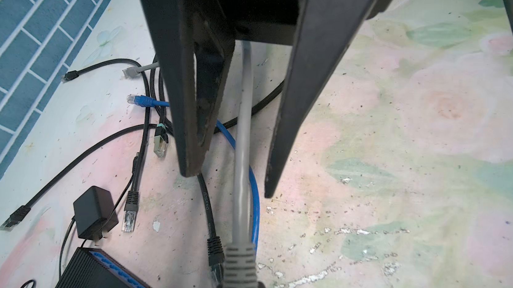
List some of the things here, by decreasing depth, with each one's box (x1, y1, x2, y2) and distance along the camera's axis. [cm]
1. blue ethernet cable: [127, 94, 169, 107], 29.4 cm
2. black ethernet cable: [63, 58, 172, 232], 23.9 cm
3. black power adapter: [73, 186, 118, 241], 23.5 cm
4. black ethernet cable: [197, 172, 225, 284], 18.2 cm

